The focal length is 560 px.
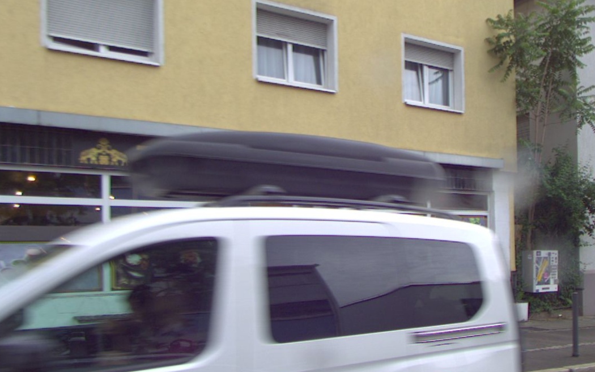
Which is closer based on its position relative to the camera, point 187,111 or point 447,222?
point 447,222

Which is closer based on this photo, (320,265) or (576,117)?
(320,265)

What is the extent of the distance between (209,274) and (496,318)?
1705mm

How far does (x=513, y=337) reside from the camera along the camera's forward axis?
3.17 m

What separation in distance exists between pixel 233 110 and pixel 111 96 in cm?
210

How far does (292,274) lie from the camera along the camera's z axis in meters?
3.00

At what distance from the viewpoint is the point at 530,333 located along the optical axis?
129 inches

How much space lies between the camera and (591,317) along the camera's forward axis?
42.6ft

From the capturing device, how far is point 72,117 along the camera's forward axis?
8963mm

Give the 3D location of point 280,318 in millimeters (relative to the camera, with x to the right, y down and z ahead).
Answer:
(-92, 690, 2967)

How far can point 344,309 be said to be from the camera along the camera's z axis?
2656mm

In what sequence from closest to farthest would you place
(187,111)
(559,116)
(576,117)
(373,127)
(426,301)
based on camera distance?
(426,301) < (187,111) < (373,127) < (559,116) < (576,117)

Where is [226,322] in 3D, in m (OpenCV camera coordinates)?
(-0.43, 0.81, 3.42)

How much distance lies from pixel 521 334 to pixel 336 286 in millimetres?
1337

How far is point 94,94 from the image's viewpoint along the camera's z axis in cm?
932

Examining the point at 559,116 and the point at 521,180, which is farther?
the point at 521,180

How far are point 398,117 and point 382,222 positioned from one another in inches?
374

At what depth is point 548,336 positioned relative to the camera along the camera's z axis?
3376 millimetres

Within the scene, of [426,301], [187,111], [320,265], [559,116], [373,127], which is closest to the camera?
[320,265]

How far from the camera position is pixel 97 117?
9.13m

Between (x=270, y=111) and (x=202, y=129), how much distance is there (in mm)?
1497

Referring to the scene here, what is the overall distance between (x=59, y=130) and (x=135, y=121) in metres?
1.15

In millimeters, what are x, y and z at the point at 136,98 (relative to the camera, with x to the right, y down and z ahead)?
(-2659, -1360, 9632)
